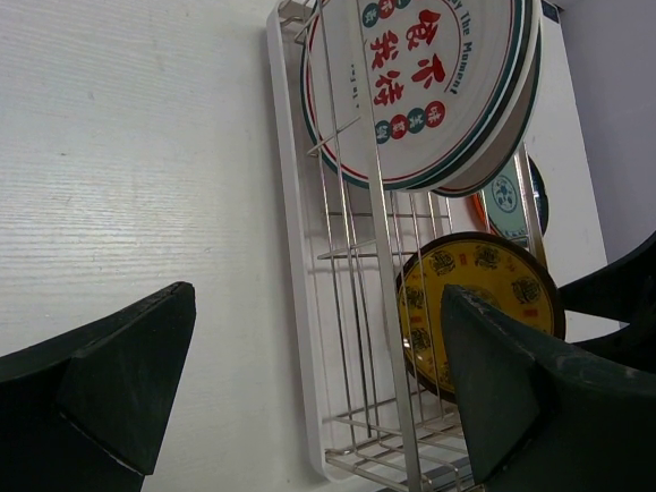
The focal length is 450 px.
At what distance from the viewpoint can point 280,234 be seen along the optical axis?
0.40m

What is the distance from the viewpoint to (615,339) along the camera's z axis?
10.44 inches

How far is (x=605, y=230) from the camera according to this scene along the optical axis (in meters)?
0.79

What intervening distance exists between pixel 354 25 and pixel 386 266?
0.544 ft

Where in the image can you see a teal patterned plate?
(509, 194)

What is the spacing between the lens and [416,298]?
421 millimetres

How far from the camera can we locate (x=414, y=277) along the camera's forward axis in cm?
41.8

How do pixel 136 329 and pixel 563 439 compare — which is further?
pixel 136 329

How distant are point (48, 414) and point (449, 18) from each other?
31.7cm

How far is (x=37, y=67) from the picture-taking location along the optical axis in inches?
12.38

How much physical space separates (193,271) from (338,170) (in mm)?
139

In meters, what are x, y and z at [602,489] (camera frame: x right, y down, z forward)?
(0.040, 0.035, 0.064)

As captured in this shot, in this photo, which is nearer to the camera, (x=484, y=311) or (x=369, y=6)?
(x=484, y=311)

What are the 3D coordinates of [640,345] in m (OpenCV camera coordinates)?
(0.175, 0.056, 0.246)

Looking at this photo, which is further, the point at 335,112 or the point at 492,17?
the point at 335,112

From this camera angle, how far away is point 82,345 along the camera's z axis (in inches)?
3.57

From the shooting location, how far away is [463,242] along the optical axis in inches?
15.50

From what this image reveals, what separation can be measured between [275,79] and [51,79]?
176mm
